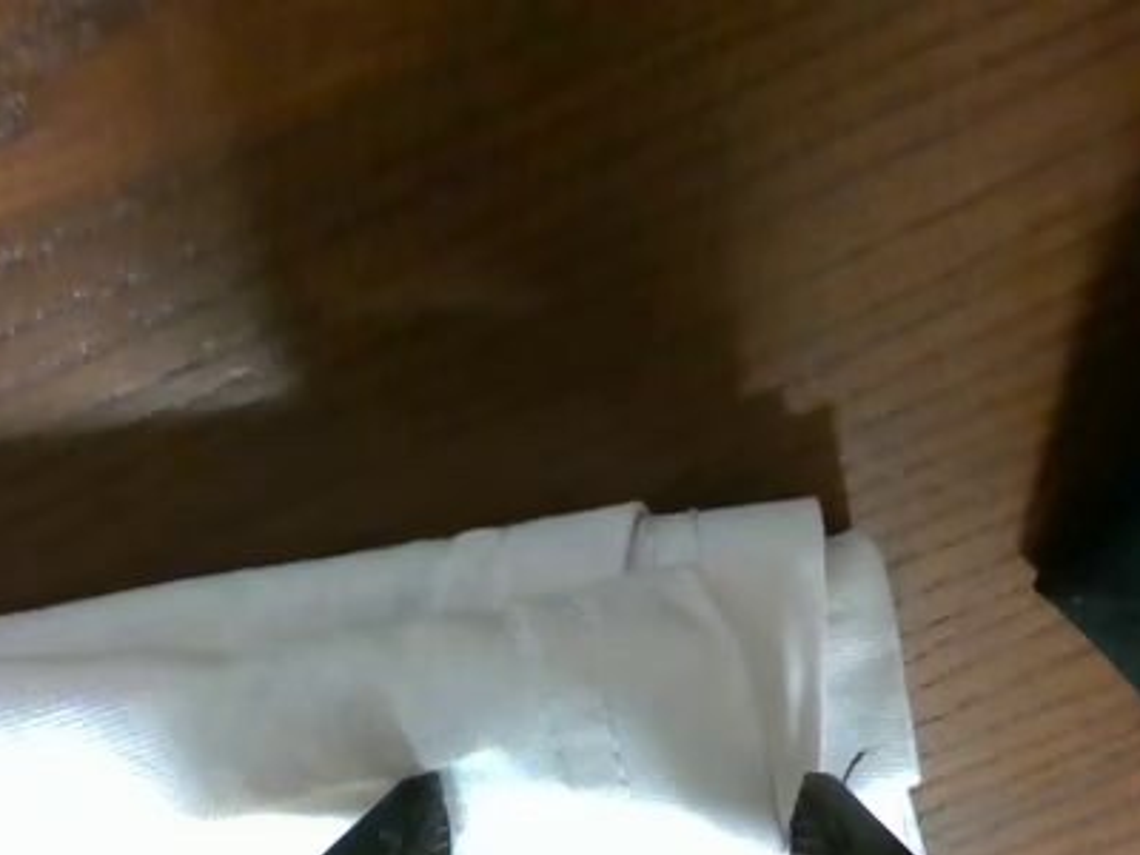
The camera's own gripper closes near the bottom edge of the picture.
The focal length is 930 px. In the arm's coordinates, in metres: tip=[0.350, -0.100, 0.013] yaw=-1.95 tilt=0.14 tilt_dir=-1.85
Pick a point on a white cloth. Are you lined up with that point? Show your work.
White cloth: at (38, 788)
Going straight down, the gripper lands at: (611, 805)
Error right in the picture ~ -0.063 m
Error up in the picture ~ 0.000 m
Picture right, in the arm's axes = (cos(yaw), sin(yaw)) = (cos(-1.95), sin(-1.95)) = (-0.370, -0.929)
Picture up, in the arm's axes = (-sin(yaw), cos(yaw)) = (0.929, -0.370)
Move = error right * picture right + error up * picture up = -0.063 * (-0.370, -0.929) + 0.000 * (0.929, -0.370) = (0.023, 0.059) m
Target = tip + move = (0.350, -0.100) + (0.023, 0.059) = (0.373, -0.041) m
Distance to move = sqrt(0.023**2 + 0.059**2) = 0.063 m
Lined up (within 0.02 m)? 0.063 >= 0.02, so no
